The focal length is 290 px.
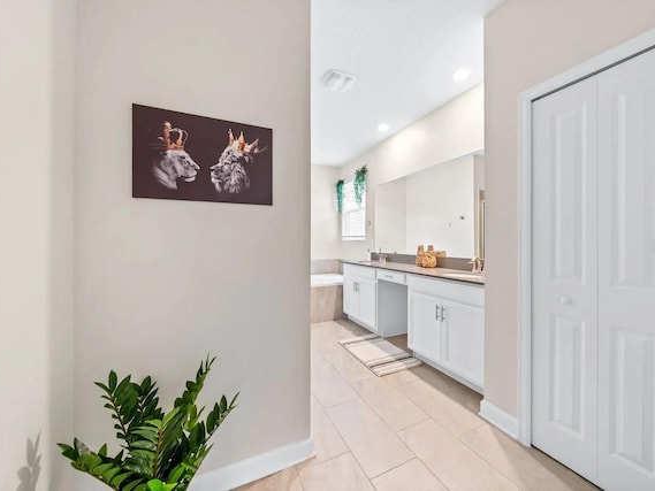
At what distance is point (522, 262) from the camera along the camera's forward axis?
5.20 ft

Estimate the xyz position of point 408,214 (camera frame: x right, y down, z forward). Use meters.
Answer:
(1.06, -0.40, 3.68)

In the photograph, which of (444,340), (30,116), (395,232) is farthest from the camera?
(395,232)

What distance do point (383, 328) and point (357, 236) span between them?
1.80 metres

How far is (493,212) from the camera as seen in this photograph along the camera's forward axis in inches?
70.1

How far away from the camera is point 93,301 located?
1188 mm

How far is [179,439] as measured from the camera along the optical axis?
99cm

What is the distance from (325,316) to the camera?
4163 mm

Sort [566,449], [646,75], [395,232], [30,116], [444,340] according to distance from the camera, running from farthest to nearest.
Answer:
1. [395,232]
2. [444,340]
3. [566,449]
4. [646,75]
5. [30,116]

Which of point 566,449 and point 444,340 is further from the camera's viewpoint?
point 444,340

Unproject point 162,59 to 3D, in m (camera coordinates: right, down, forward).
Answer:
(-0.71, -0.81, 1.28)

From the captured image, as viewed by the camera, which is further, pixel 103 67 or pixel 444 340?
pixel 444 340

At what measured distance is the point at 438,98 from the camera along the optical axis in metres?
2.76

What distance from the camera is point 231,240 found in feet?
4.63

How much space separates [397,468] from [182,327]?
4.19ft

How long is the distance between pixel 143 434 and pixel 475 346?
6.61 ft

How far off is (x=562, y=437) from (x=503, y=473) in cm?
37

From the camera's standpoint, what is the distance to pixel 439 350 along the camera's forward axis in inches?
94.2

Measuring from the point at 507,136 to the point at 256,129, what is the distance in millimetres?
1474

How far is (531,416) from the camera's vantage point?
157 centimetres

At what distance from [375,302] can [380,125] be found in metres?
2.17

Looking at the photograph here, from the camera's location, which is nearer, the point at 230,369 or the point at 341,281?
the point at 230,369

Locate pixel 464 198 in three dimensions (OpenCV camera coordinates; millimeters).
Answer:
(1375, -469, 2785)
